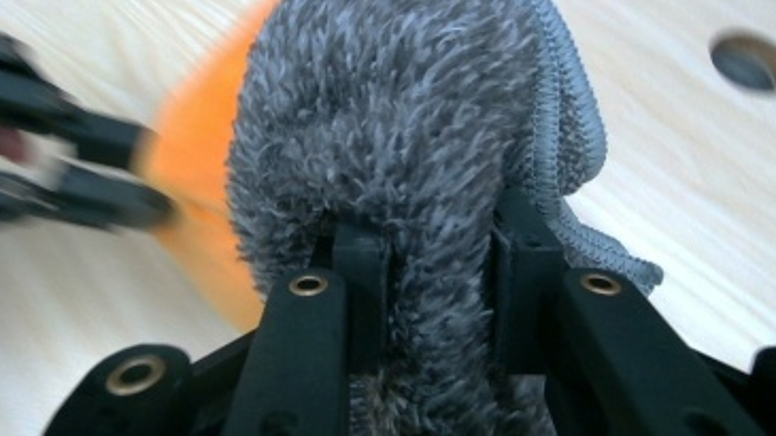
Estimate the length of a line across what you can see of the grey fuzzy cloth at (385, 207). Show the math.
Actual size ≈ 8.9 cm
Edges: (246, 261), (603, 123)
Apparent size = sqrt((603 - 246)^2 + (261 - 123)^2) = 383 px
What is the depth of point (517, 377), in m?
0.088
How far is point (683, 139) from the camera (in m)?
0.258
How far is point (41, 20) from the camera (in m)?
0.294
